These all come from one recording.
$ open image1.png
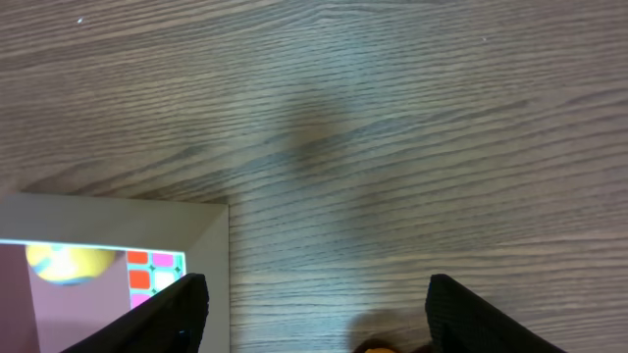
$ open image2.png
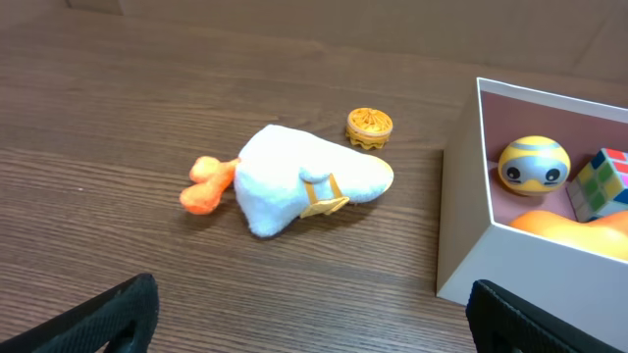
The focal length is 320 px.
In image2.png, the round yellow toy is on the right.
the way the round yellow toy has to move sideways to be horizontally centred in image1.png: right.
